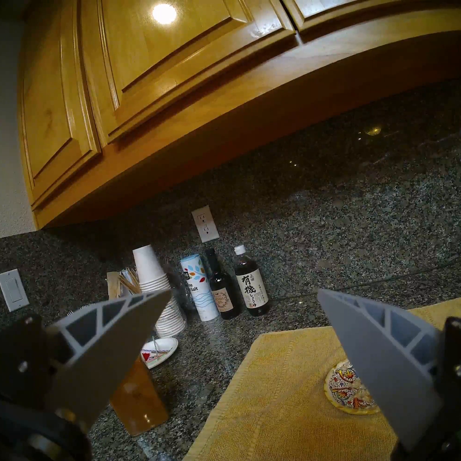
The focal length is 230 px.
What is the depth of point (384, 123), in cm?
51.1
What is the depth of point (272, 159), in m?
0.626
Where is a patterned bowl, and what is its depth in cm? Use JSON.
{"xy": [345, 391], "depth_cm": 27.8}
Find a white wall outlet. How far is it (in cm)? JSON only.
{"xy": [203, 218], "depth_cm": 73.5}
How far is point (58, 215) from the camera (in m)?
0.595
